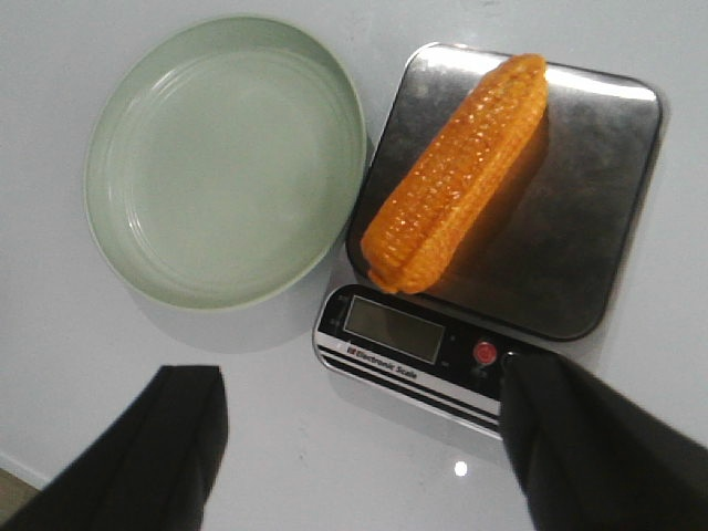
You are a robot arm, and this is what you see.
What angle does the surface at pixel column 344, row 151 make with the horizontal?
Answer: 26 deg
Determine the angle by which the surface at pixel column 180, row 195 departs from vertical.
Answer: 88 deg
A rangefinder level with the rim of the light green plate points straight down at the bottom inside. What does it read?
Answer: 1.8 centimeters
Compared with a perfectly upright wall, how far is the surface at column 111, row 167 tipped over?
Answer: 49 deg
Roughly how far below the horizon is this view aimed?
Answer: 73 deg
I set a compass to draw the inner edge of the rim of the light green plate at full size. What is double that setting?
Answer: 18.6 centimeters
